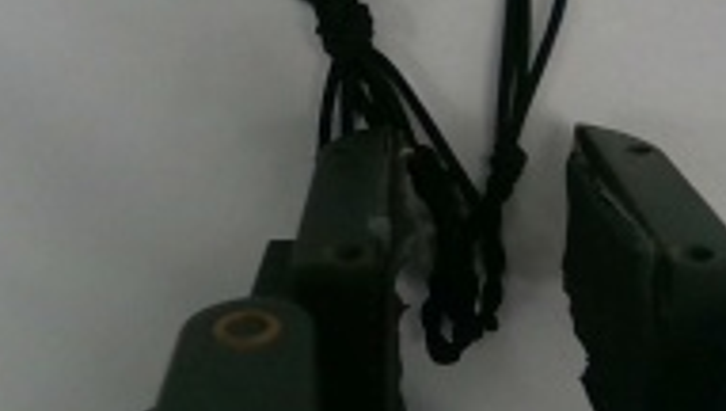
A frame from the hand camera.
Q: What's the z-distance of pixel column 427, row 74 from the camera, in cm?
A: Pixel column 427, row 74 sits about 11.1 centimeters away.
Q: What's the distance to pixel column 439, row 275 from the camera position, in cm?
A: About 11.1 centimeters.
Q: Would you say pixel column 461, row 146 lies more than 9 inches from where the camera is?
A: nope
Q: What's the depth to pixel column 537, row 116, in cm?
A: Roughly 11.1 centimeters.
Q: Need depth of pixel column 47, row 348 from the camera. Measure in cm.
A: About 12.3 centimeters.
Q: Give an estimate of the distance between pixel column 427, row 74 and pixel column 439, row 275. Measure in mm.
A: Best guess: 27 millimeters.
